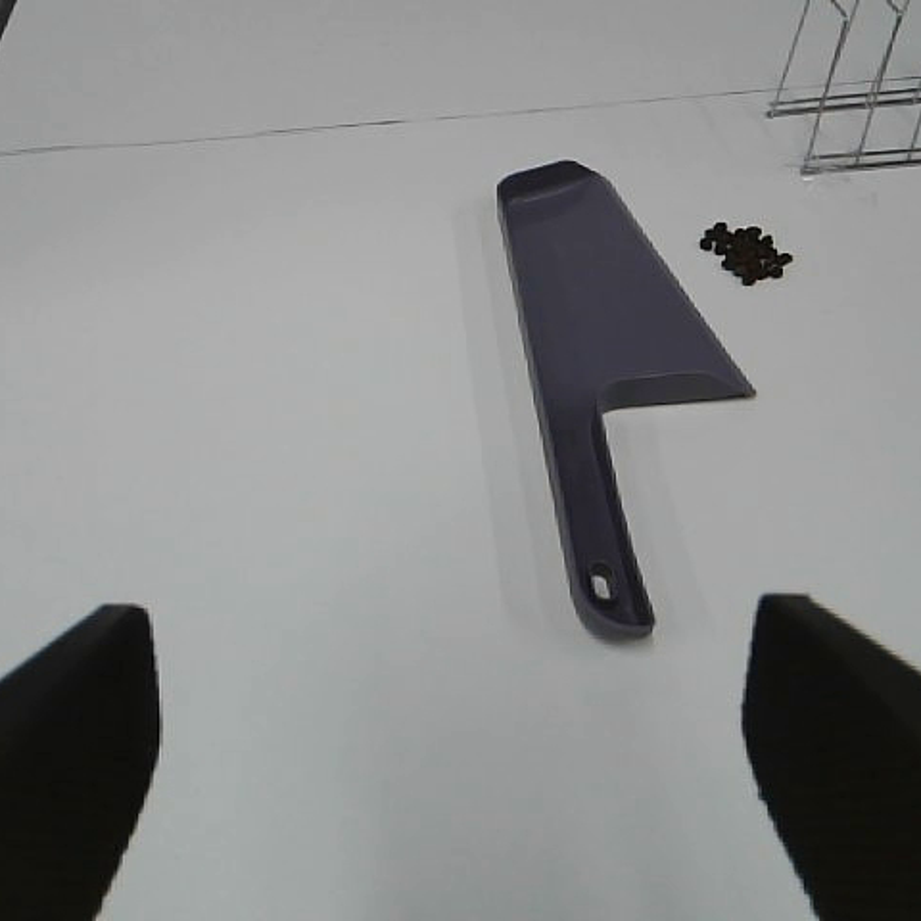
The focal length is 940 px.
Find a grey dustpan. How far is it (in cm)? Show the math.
Location: (605, 327)
Edge pixels: (537, 412), (741, 373)
Span in pixels = √((741 − 537)² + (412 − 373)²) = 208 px
Real span ≈ 11.4 cm
Depth = focal length × real span ÷ span in pixels = 940 × 11.4 ÷ 208 = 51.5 cm
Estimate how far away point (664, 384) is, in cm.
50.8
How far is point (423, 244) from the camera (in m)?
0.603
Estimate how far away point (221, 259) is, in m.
0.600
